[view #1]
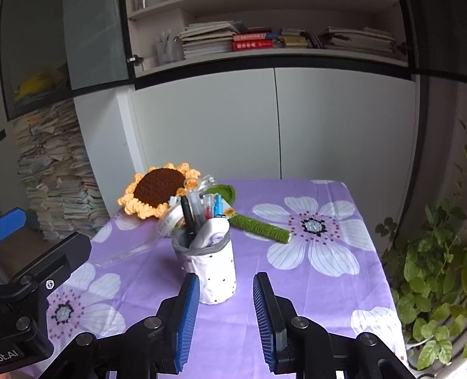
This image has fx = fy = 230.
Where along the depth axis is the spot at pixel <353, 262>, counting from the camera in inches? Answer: approximately 12.6 inches
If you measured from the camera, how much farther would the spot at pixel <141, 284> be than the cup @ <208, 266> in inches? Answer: approximately 2.8 inches
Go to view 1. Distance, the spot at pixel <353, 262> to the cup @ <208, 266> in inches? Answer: approximately 9.2 inches
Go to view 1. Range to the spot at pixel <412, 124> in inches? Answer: approximately 25.0 inches
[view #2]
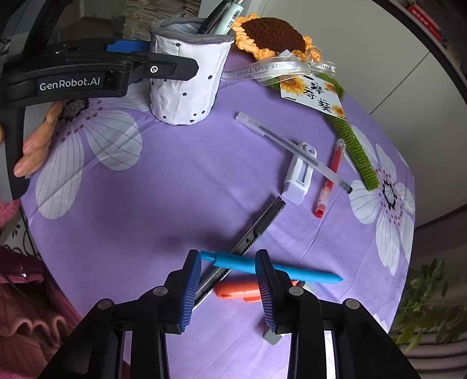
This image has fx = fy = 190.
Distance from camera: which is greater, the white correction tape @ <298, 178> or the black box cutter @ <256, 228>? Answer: the white correction tape
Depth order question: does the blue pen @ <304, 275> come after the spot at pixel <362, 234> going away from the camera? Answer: nope
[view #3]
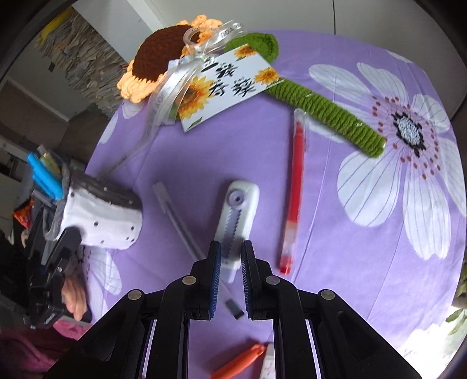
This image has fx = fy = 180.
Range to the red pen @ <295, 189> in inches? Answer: approximately 5.2 inches
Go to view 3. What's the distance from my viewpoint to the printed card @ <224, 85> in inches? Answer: approximately 6.2 inches
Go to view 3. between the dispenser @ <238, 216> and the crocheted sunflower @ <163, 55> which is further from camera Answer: the crocheted sunflower
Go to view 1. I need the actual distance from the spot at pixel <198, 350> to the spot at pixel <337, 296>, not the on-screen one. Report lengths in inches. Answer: approximately 7.7 inches
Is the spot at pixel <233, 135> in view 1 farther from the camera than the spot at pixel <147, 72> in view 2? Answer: yep
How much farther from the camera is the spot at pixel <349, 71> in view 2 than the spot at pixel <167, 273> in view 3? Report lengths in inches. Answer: 12.1 inches
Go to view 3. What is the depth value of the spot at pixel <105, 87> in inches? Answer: approximately 32.0 inches
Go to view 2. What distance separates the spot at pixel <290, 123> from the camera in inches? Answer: approximately 9.2 inches
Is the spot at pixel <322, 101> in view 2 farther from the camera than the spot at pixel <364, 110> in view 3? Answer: yep
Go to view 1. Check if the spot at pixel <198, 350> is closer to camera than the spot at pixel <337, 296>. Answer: yep
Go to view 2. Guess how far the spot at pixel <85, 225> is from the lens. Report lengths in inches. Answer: approximately 4.7 inches
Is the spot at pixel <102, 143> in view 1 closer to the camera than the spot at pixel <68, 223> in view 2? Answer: nope
